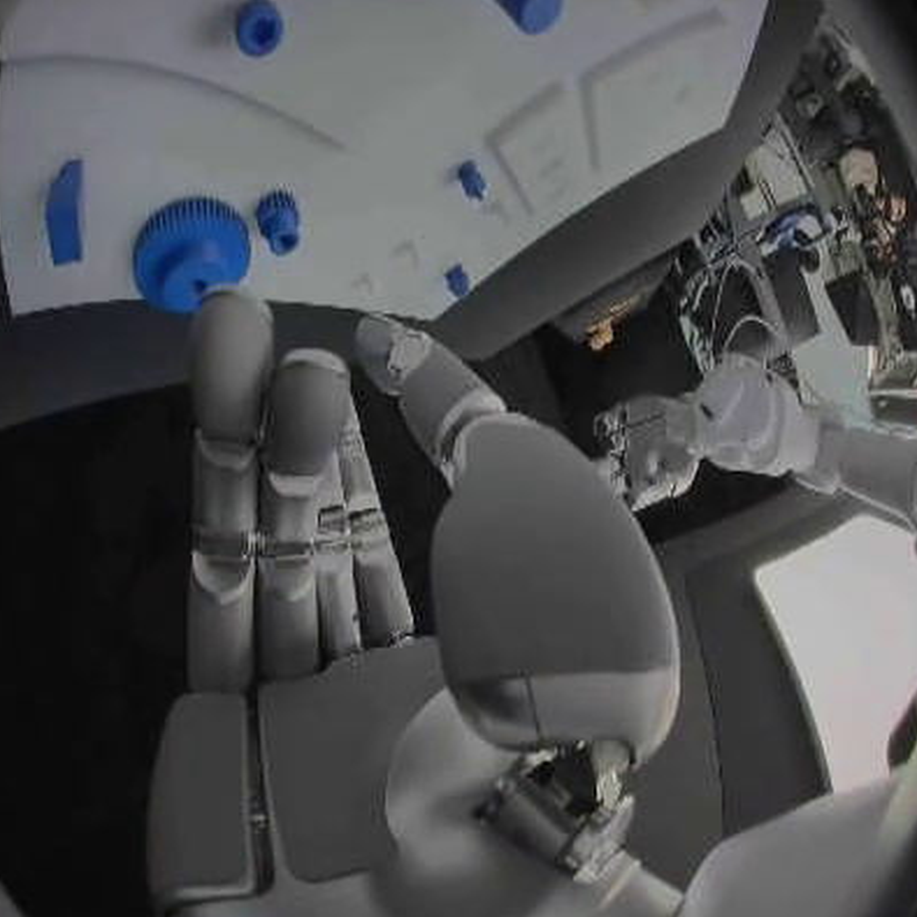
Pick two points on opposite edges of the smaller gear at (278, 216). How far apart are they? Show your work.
Real size ≈ 2.7 cm
Opposite edges: (278, 191), (278, 254)
Size in pixels = 254 - 191 = 63 px
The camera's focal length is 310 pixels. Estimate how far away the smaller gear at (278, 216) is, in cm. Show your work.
Distance = focal length · real size / size in pixels = 310 · 2.7 / 63 = 13.3 cm
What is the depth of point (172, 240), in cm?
10.0
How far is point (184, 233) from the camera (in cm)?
10.2
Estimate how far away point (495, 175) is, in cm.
17.5
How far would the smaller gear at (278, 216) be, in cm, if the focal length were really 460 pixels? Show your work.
Distance = focal length · real size / size in pixels = 460 · 2.7 / 63 = 19.7 cm
